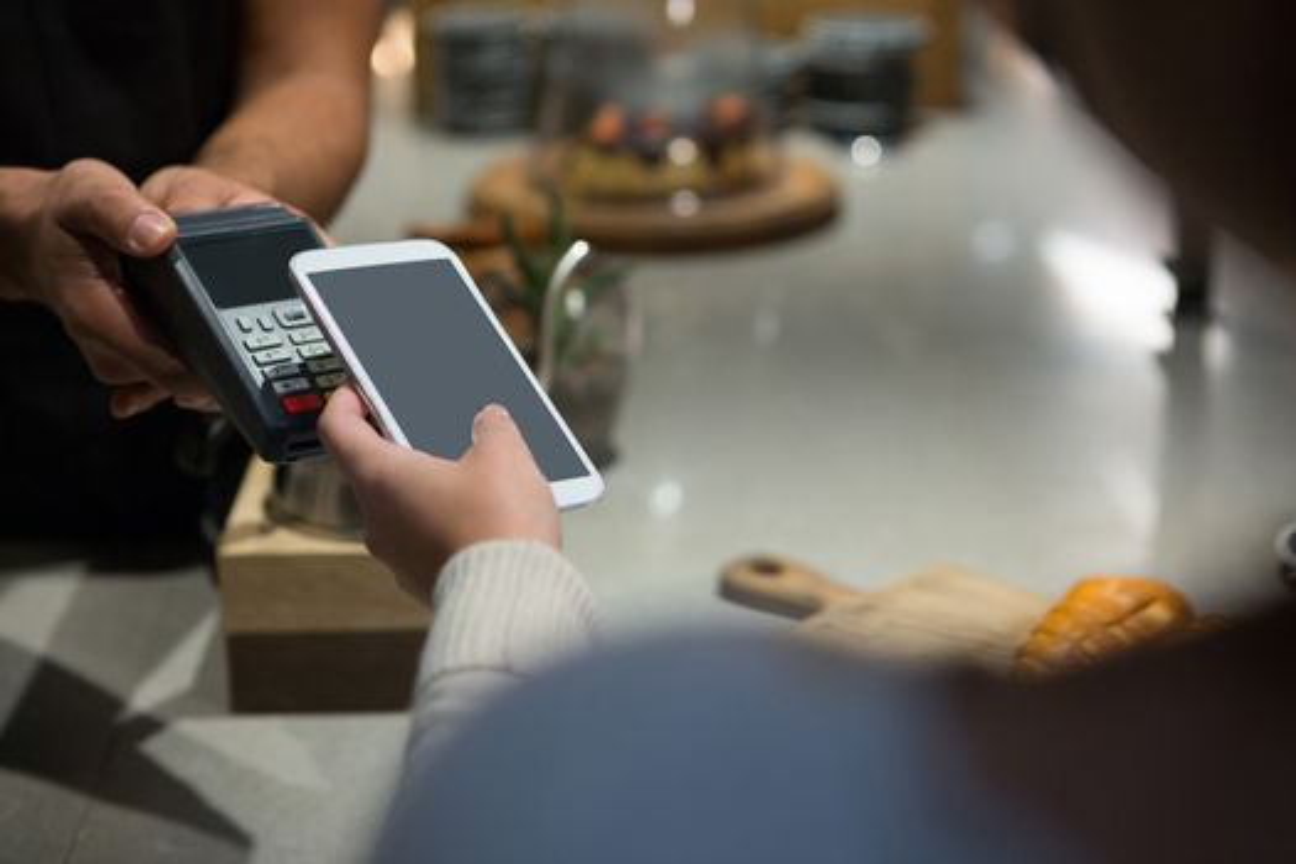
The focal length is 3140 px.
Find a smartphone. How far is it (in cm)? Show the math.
Position in the image: (433, 354)
Edges: (312, 250), (596, 497)
Size in the image = √((596 − 312)² + (497 − 250)²) = 376 px
Actual size ≈ 16.2 cm
Depth = focal length × actual size ÷ size in the image = 3140 × 16.2 ÷ 376 = 135.3 cm
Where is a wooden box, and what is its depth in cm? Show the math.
Position in the image: (309, 615)
Edges: (228, 522), (393, 709)
Size in the image = √((393 − 228)² + (709 − 522)²) = 249 px
Actual size ≈ 12.9 cm
Depth = focal length × actual size ÷ size in the image = 3140 × 12.9 ÷ 249 = 162.7 cm
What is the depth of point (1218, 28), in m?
0.898
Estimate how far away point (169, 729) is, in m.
1.603
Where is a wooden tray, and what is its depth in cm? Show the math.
Position in the image: (657, 220)
Edges: (470, 206), (835, 216)
Size in the image = √((835 − 470)² + (216 − 206)²) = 365 px
Actual size ≈ 28.9 cm
Depth = focal length × actual size ÷ size in the image = 3140 × 28.9 ÷ 365 = 248.6 cm
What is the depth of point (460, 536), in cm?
120.4
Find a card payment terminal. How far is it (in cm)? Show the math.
Position in the image: (243, 322)
Edges: (193, 213), (307, 455)
Size in the image = √((307 − 193)² + (455 − 213)²) = 268 px
Actual size ≈ 11.9 cm
Depth = focal length × actual size ÷ size in the image = 3140 × 11.9 ÷ 268 = 139.4 cm
